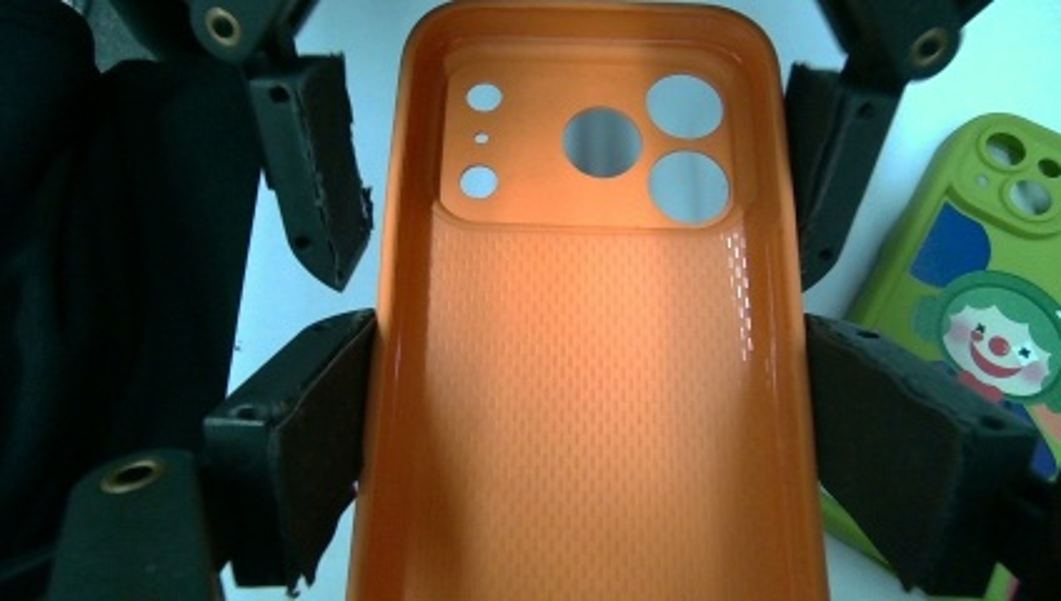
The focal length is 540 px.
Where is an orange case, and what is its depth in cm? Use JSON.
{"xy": [591, 452], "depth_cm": 8.8}
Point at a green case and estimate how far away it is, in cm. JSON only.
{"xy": [959, 296], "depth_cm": 16.3}
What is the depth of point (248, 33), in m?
0.085
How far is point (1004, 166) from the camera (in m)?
0.174
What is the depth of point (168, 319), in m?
0.249
